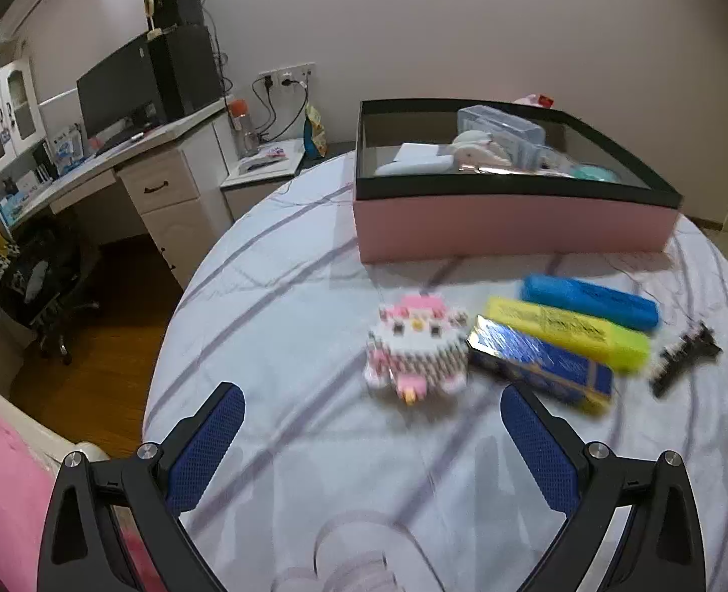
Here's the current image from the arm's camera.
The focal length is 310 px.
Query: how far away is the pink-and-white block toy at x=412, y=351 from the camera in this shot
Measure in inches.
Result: About 4.8 inches.
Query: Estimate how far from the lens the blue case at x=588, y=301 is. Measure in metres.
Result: 0.144 metres from the camera.
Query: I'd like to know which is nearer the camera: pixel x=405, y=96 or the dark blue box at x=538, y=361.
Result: The dark blue box at x=538, y=361 is the nearer one.
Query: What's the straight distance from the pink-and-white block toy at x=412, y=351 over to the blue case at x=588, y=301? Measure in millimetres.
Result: Looks like 113 millimetres.
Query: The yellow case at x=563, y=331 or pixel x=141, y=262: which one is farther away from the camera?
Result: Pixel x=141, y=262 is farther.
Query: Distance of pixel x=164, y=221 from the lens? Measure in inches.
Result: 36.6 inches from the camera.
